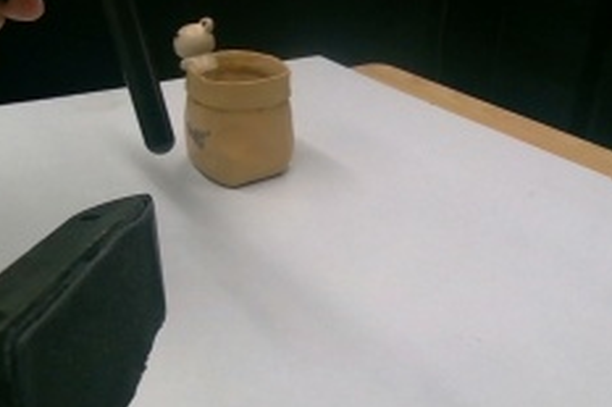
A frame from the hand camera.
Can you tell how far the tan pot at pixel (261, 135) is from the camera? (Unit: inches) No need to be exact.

Maybe 15in.

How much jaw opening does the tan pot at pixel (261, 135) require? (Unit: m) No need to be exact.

About 0.07m.

